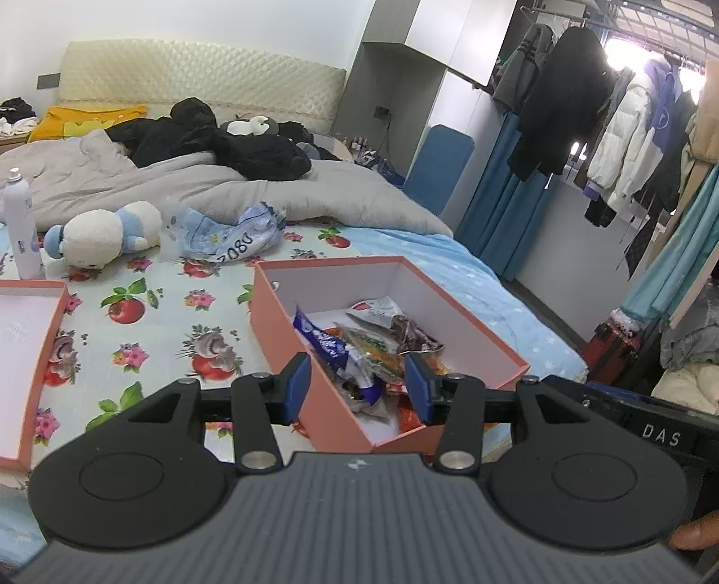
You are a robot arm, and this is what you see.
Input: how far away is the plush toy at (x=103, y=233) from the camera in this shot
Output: approx. 481 mm
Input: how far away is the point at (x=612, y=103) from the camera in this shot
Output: approx. 949 mm
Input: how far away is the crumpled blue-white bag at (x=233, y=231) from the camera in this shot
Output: approx. 671 mm
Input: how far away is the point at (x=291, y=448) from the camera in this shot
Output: approx. 380 mm
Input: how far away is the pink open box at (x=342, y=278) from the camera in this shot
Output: approx. 624 mm
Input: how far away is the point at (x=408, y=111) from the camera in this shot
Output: approx. 2064 mm
